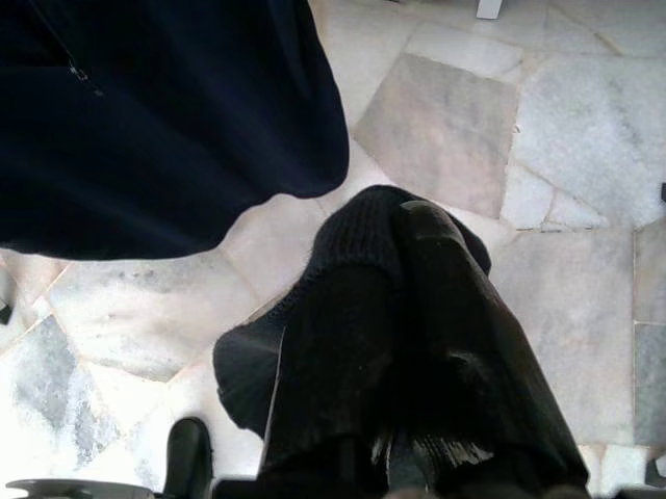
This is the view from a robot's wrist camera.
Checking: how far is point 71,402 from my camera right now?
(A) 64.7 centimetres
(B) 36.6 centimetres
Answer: (A) 64.7 centimetres
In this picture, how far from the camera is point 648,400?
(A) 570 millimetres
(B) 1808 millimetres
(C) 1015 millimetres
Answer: (A) 570 millimetres
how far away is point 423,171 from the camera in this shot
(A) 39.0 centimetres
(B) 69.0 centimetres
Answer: (B) 69.0 centimetres
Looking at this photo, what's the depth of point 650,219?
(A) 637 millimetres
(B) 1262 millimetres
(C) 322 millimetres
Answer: (A) 637 millimetres
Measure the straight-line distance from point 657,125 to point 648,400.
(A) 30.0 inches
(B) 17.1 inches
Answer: (B) 17.1 inches
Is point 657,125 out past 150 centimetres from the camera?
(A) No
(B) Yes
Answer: (A) No
